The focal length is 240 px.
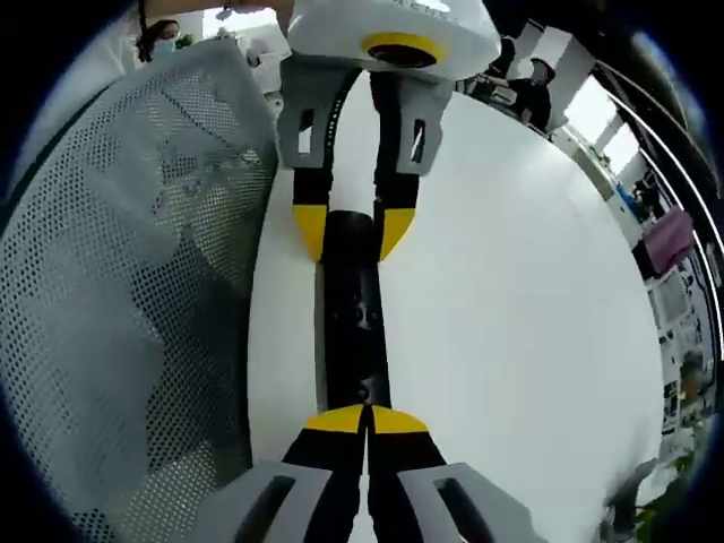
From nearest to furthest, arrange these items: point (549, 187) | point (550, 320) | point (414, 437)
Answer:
point (414, 437) → point (550, 320) → point (549, 187)

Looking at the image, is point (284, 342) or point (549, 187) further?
point (549, 187)

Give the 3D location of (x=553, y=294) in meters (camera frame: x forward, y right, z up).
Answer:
(0.219, 0.229, -0.006)

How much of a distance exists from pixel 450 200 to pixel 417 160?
0.126 metres

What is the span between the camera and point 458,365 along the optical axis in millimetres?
165

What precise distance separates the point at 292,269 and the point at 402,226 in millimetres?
85

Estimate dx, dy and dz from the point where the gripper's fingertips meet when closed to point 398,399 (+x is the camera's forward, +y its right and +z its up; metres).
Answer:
(0.020, 0.013, -0.019)

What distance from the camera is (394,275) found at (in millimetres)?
186

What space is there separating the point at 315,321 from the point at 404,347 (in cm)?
6.5

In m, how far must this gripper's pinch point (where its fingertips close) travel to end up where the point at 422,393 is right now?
0.043

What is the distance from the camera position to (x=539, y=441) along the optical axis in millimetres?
146

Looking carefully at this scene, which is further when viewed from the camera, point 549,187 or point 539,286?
point 549,187

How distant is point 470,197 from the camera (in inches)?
9.78

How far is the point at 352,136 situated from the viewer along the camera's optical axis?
25.6cm

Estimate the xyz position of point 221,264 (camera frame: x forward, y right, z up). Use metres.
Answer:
(0.162, -0.109, 0.019)

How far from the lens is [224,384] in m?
0.136

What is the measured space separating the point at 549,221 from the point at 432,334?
30.1 centimetres

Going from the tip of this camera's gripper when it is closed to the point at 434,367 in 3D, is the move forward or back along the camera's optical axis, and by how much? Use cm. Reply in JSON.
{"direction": "forward", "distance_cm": 3.4}

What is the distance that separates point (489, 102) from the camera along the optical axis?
1199mm

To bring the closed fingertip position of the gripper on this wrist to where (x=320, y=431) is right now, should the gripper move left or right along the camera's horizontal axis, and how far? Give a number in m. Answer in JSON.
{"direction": "left", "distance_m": 0.027}

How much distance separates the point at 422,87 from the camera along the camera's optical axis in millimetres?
93

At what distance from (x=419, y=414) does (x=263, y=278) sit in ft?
0.483

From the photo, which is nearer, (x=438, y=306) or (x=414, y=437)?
(x=414, y=437)

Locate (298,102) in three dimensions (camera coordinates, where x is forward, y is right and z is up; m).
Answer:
(0.091, -0.033, 0.096)

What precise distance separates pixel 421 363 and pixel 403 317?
0.037 metres

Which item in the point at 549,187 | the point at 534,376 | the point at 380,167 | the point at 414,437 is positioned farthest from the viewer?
the point at 549,187

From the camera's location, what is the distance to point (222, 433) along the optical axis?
119mm
